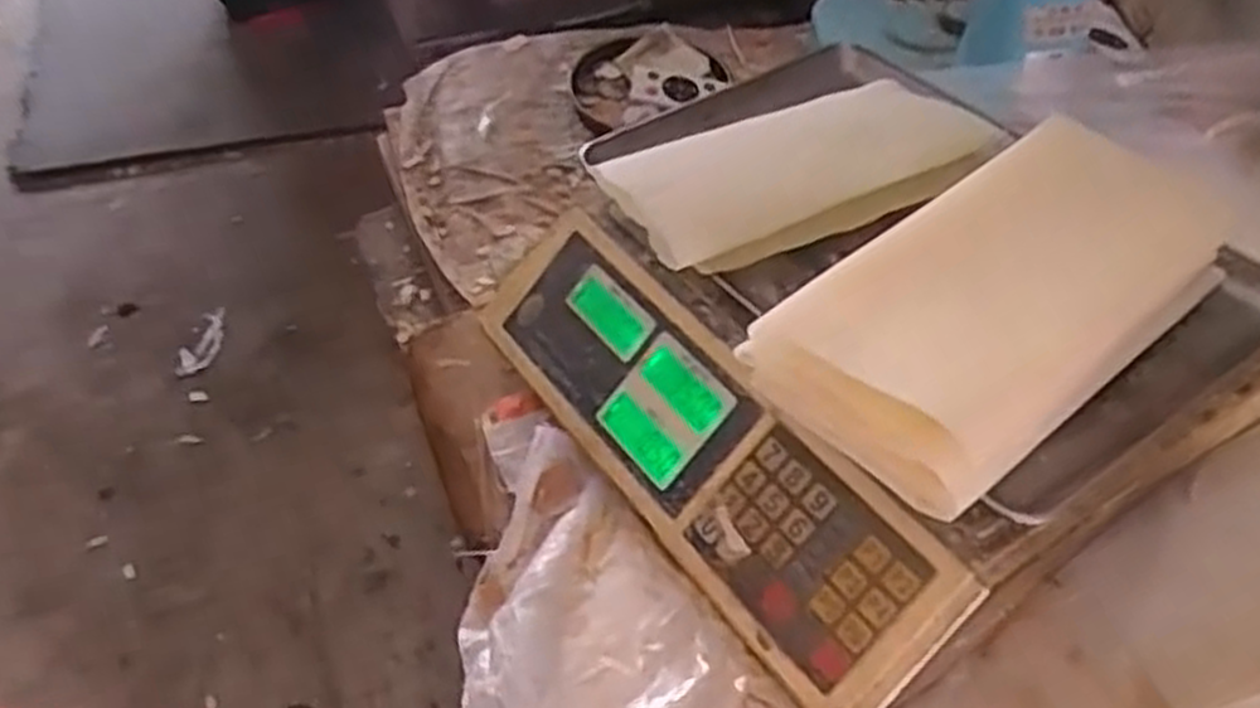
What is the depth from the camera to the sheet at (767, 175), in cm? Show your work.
Edges: (635, 223), (998, 128)
Real span parallel to the image plane ≈ 21.3 cm
Apparent span = sqrt((998 - 635)^2 + (223 - 128)^2) = 375 px
Focal length ≈ 1000 px
Depth = focal length * real span / apparent span = 1000 * 21.3 / 375 = 56.8 cm
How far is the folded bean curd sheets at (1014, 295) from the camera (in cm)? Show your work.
Edges: (832, 446), (1153, 159)
Real span parallel to the image plane ≈ 20.5 cm
Apparent span = sqrt((1153 - 832)^2 + (446 - 159)^2) = 431 px
Depth = focal length * real span / apparent span = 1000 * 20.5 / 431 = 47.6 cm
